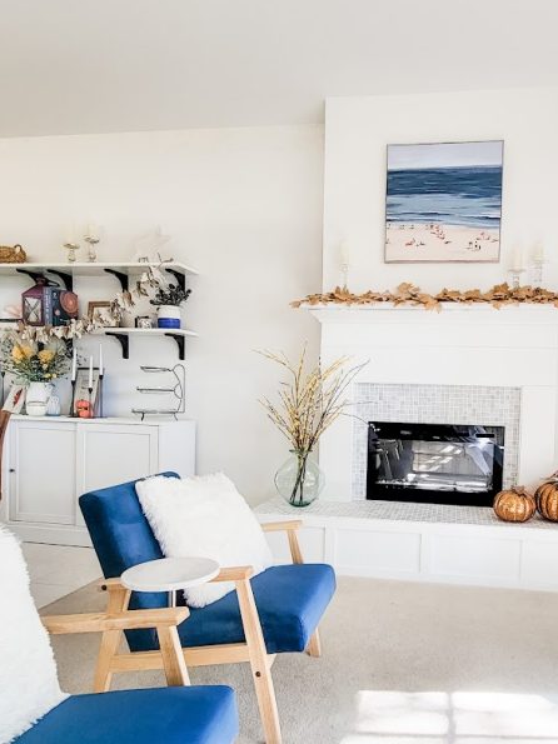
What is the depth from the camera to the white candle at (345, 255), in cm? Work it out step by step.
Edge pixels: (344, 240), (344, 267)
Actual span parallel to the image plane: about 16.3 cm
Span in the image = 267 - 240 = 27 px
Focal length: about 620 px
Distance = focal length * actual span / span in the image = 620 * 16.3 / 27 = 374.3 cm
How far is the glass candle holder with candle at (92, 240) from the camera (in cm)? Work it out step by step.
Edge pixels: (89, 224), (95, 262)
Actual span parallel to the image plane: about 27.1 cm
Span in the image = sqrt((95 - 89)^2 + (262 - 224)^2) = 38 px
Distance = focal length * actual span / span in the image = 620 * 27.1 / 38 = 442.2 cm
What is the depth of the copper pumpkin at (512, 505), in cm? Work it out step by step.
Edge pixels: (493, 505), (536, 505)
Actual span parallel to the image plane: about 23.7 cm
Span in the image = 536 - 493 = 43 px
Distance = focal length * actual span / span in the image = 620 * 23.7 / 43 = 341.7 cm
